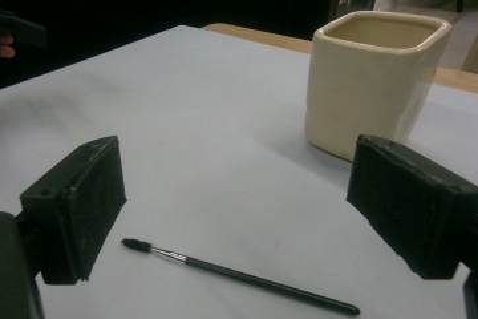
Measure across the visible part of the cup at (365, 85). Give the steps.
Real span ≈ 9.1 cm
Edge pixels: (309, 78), (426, 93)
Span in the image = √((426 − 309)² + (93 − 78)²) = 118 px
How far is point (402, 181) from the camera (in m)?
0.076
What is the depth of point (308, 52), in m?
0.514
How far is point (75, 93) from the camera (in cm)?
45.1
